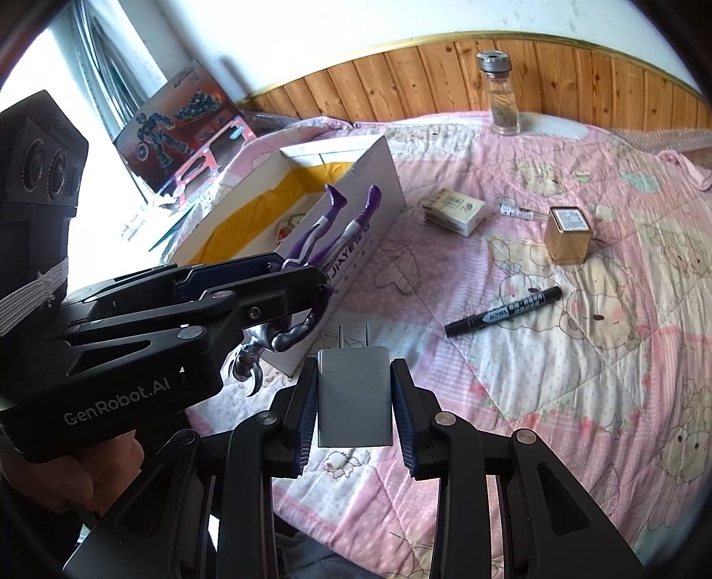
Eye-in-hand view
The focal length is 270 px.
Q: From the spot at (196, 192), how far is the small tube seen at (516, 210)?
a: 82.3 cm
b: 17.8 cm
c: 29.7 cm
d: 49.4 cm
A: a
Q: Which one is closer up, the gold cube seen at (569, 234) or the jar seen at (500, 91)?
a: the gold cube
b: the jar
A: a
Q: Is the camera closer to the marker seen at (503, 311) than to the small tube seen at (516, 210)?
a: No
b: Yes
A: b
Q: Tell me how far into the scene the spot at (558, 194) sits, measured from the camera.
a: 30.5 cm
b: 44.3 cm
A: a
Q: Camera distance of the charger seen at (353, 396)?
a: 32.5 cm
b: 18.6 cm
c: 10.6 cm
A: c
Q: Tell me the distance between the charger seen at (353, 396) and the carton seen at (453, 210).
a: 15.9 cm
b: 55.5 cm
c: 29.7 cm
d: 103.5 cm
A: c
